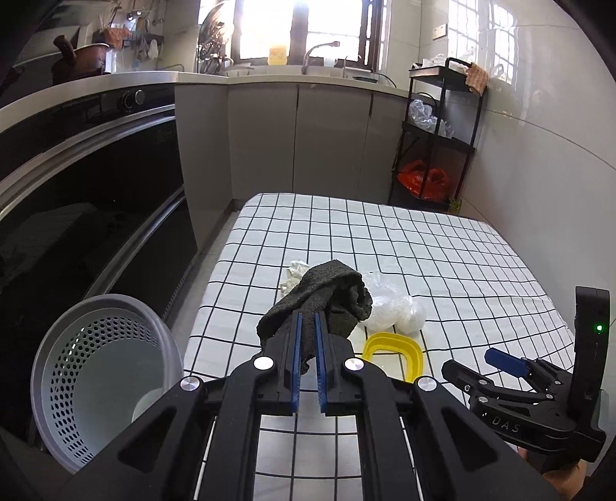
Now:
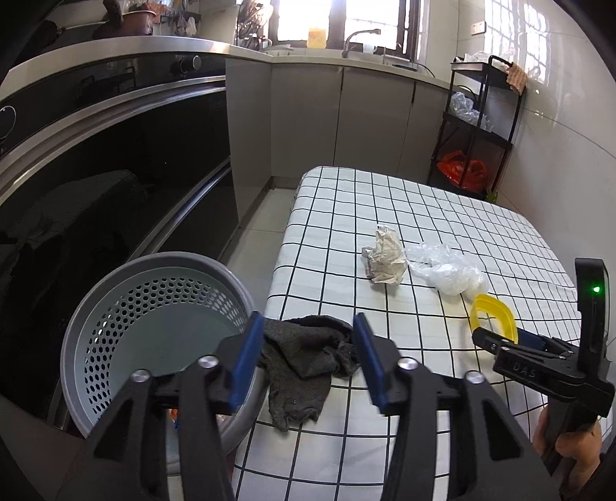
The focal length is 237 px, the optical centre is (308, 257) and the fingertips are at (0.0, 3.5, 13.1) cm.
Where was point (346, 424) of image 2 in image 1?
[247, 461]
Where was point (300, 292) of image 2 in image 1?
[215, 333]
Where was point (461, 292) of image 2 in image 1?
[390, 326]
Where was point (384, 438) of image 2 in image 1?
[284, 478]
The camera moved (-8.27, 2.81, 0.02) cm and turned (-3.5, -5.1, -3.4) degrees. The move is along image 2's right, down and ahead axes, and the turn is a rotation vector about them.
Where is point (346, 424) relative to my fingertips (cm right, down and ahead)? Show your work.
In image 1: (247, 461)
Lens distortion: too large to triangulate
Estimated depth: about 16.5 cm
Right of the camera: about 3.3 cm
Down from the camera: about 14.3 cm
From the fingertips = (right, down, depth) - fingertips = (3.3, 14.3, 16.5) - (0.0, 3.5, 13.1) = (3.3, 10.8, 3.4) cm
Between the fingers? no
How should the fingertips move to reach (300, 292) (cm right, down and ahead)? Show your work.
In image 1: (215, 333)
Lens distortion: too large to triangulate
Estimated depth: about 27.0 cm
Right of the camera = (x - centre x) * depth / focal length = (300 - 308) * 27.0 / 237 = -0.9 cm
Down from the camera = (y - centre y) * depth / focal length = (292 - 257) * 27.0 / 237 = 4.0 cm
From the fingertips = (right, down, depth) - fingertips = (-0.9, 4.0, 27.0) - (0.0, 3.5, 13.1) = (-0.9, 0.5, 13.9) cm
Between the fingers? no
